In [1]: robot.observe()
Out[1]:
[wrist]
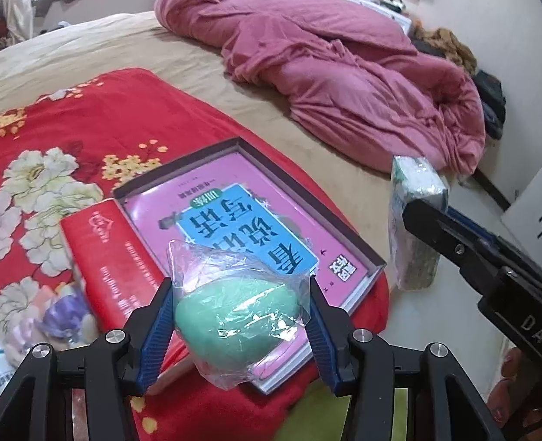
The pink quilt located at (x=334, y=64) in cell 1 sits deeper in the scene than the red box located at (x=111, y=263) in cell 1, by 30 centimetres.
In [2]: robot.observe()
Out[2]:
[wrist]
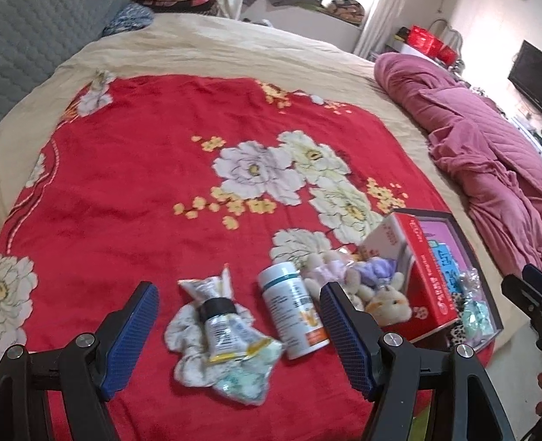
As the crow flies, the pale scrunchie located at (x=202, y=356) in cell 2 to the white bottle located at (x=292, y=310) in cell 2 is 11 centimetres.
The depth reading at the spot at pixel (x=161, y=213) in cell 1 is 33 centimetres.
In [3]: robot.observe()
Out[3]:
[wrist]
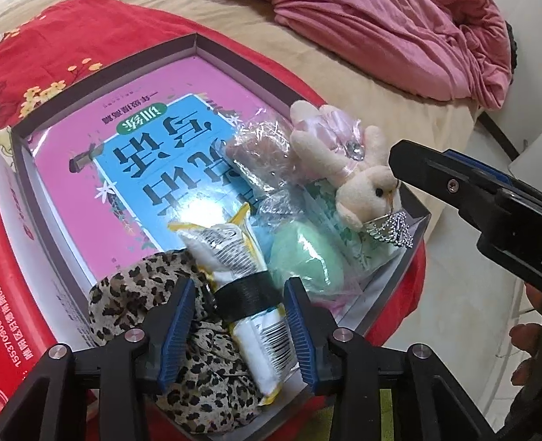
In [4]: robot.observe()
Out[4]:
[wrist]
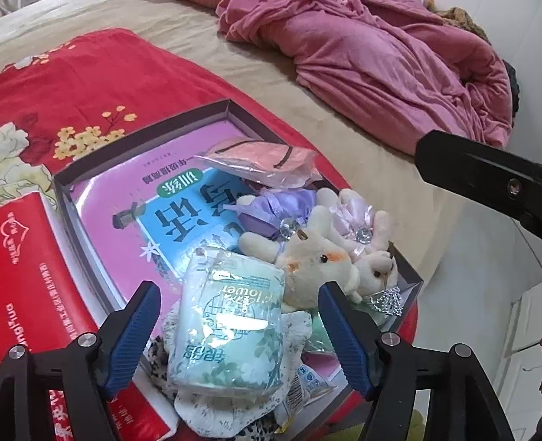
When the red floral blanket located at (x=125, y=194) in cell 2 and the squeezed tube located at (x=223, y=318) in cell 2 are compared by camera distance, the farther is the red floral blanket.
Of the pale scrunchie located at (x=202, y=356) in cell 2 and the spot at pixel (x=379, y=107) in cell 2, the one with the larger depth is the spot at pixel (x=379, y=107) in cell 2.
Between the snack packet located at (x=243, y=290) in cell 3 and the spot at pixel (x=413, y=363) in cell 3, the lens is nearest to the spot at pixel (x=413, y=363) in cell 3.
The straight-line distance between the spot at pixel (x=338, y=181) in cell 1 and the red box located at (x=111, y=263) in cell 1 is 38 centimetres.
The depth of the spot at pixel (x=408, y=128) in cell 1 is 53 centimetres.
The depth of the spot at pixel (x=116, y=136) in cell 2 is 41 centimetres.
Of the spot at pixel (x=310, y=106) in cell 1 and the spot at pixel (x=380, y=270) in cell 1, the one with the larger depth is the spot at pixel (x=310, y=106) in cell 1.
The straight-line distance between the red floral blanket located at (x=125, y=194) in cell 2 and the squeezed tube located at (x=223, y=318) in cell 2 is 23 centimetres.
